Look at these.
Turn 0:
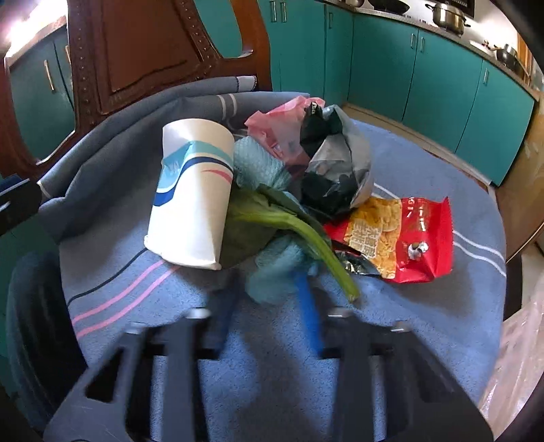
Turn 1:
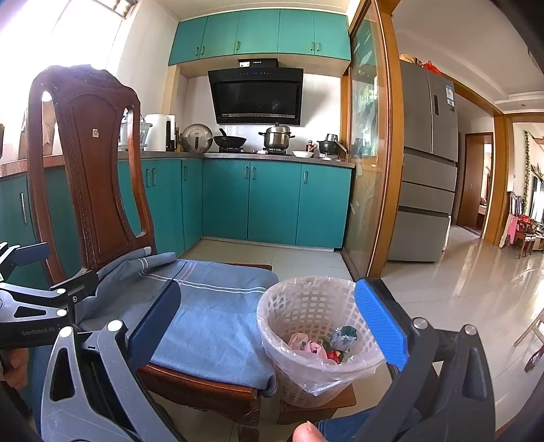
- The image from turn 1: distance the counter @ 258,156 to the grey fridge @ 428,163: 145 centimetres
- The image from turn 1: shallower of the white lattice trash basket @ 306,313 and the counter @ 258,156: the white lattice trash basket
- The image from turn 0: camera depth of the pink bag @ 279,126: 15 centimetres
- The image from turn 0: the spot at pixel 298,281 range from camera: 11 centimetres
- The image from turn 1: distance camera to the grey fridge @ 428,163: 132 centimetres
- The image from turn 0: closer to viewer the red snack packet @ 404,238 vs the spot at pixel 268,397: the spot at pixel 268,397
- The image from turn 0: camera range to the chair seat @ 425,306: 10 centimetres
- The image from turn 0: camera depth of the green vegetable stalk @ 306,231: 11 centimetres
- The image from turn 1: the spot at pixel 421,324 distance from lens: 6 centimetres
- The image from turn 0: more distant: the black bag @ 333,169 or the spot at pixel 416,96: the spot at pixel 416,96
